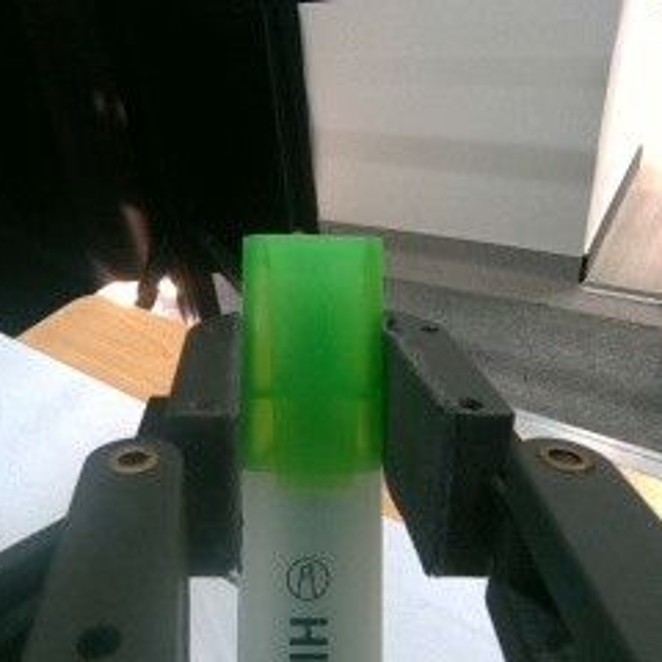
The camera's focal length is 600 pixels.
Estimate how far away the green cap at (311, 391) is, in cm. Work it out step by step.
Actual size ≈ 3.9 cm
Edges: (311, 235), (311, 484)
Size in pixels = 484 - 235 = 249 px
Distance from the camera = focal length × actual size / size in pixels = 600 × 3.9 / 249 = 9.4 cm
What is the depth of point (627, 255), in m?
1.54
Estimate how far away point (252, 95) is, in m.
1.18
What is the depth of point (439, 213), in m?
1.62
